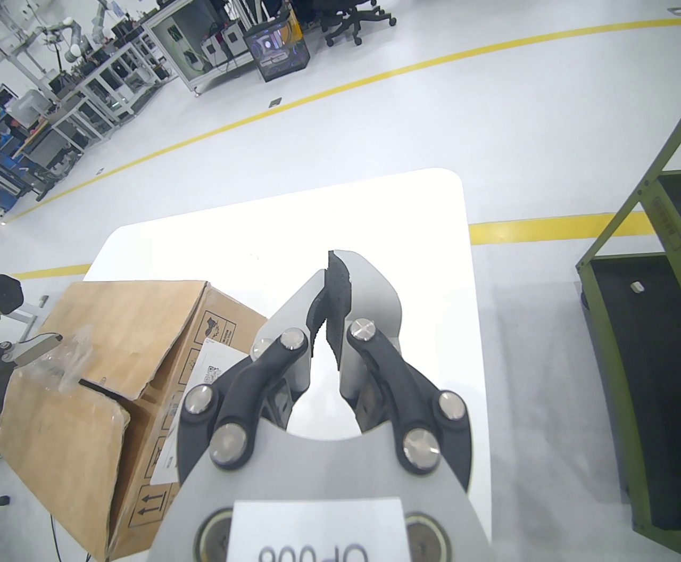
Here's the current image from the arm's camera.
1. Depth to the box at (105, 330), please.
0.28 metres from the camera.
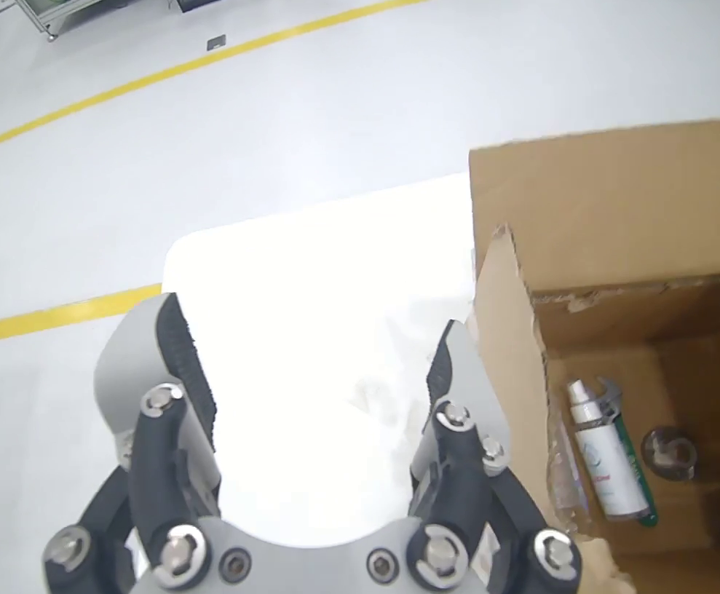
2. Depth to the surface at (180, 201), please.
1.43 metres from the camera.
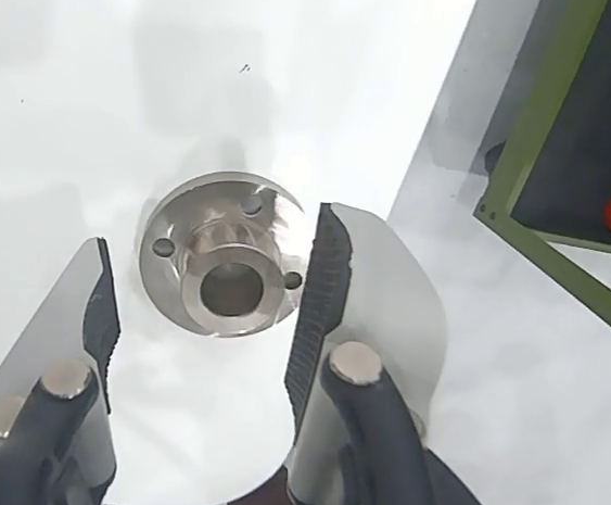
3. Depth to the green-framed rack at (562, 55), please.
0.67 metres from the camera.
